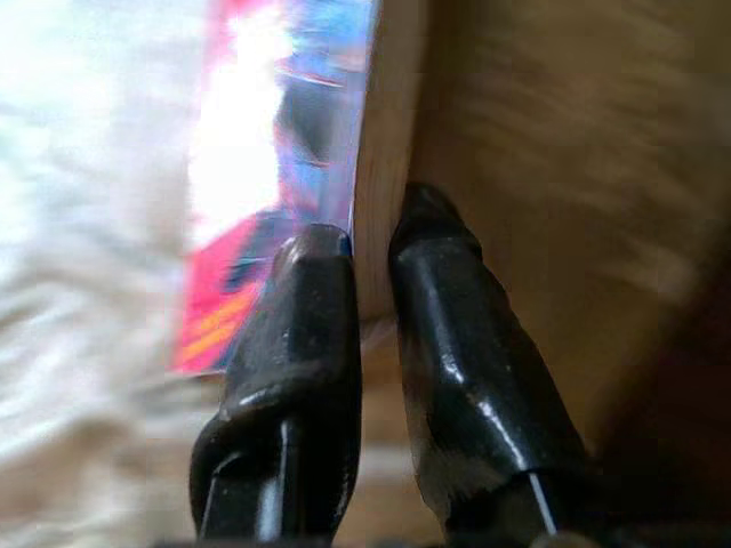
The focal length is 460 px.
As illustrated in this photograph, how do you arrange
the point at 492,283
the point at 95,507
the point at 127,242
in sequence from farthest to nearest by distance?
the point at 127,242 > the point at 95,507 > the point at 492,283

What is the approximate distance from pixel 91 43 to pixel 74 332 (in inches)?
8.71

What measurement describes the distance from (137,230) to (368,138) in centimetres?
19.8

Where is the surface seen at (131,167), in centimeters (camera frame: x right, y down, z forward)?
(-12.8, -5.6, 25.6)

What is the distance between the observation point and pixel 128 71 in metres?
0.293

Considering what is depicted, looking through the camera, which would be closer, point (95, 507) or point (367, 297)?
point (367, 297)

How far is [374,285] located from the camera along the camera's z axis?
78 millimetres

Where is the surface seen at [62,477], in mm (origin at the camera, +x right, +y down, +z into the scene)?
(-132, 93, 203)

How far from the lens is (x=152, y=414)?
0.194m

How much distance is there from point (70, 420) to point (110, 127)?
0.569 ft

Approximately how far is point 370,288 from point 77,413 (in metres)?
0.201

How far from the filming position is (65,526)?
7.57 inches

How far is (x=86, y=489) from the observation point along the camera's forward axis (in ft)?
0.642

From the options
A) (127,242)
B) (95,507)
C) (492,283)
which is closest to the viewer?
(492,283)

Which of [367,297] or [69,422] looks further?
[69,422]

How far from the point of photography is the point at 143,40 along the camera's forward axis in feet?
0.968

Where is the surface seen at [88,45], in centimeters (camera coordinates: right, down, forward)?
(-19.7, -16.1, 33.1)

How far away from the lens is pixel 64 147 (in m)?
0.301

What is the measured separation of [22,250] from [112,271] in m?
0.095

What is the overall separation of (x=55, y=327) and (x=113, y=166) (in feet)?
0.313

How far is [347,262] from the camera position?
71mm

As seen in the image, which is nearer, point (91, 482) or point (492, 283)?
point (492, 283)

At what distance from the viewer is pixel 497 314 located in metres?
0.061
